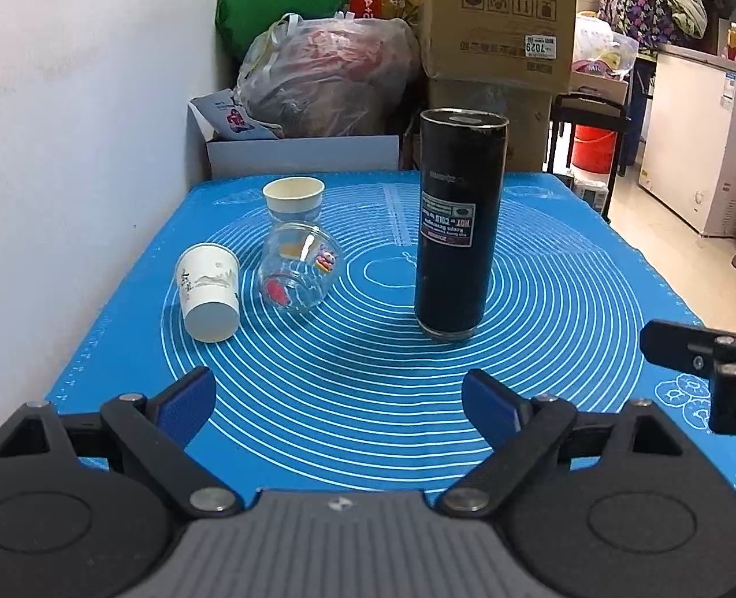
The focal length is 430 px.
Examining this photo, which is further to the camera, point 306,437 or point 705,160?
point 705,160

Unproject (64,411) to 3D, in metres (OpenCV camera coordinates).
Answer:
(-0.263, 0.104, 0.301)

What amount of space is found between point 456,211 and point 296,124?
55.2cm

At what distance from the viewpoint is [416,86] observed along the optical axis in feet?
2.785

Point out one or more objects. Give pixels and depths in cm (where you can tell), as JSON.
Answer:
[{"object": "clear glass cup", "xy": [297, 274]}, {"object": "tall black tumbler", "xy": [458, 223], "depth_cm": 31.9}, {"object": "white wall", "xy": [21, 125], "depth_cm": 28.2}, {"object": "blue mat", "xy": [369, 372], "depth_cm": 36.1}, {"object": "blue-and-white paper cup", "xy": [294, 196], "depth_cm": 47.6}, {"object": "white paper cup", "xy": [208, 292], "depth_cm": 36.7}]

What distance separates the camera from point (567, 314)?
0.422m

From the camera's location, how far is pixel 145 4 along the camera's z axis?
18.46 inches

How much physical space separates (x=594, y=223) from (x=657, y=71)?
196.3 centimetres

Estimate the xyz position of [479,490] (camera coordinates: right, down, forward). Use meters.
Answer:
(0.018, 0.032, 0.064)

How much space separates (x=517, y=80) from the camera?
2.133 ft

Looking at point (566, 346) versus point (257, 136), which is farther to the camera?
point (257, 136)

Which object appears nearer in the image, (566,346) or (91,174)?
(566,346)

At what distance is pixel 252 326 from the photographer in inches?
16.15

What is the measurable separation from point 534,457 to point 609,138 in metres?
2.617

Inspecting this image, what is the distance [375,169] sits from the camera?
767 millimetres

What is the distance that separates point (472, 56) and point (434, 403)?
0.586m

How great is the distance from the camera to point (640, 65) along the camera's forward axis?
184.6cm

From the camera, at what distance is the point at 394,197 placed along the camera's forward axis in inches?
26.33
